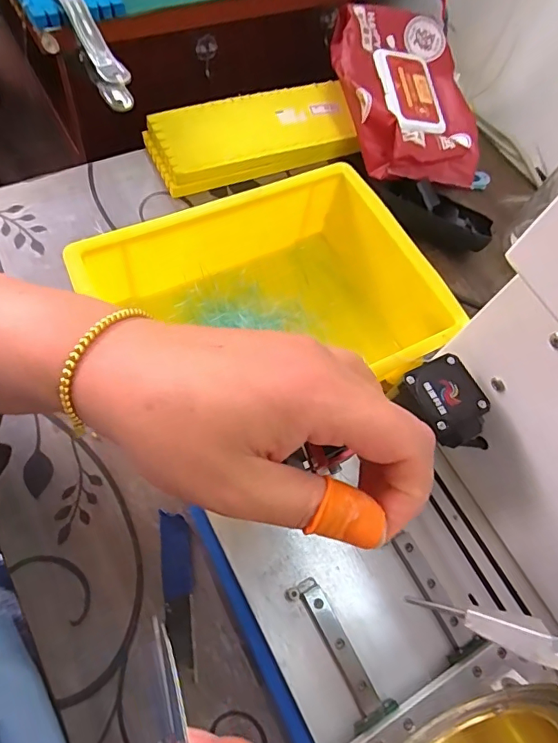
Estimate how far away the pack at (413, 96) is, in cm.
46.9
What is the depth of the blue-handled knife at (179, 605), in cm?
31.2
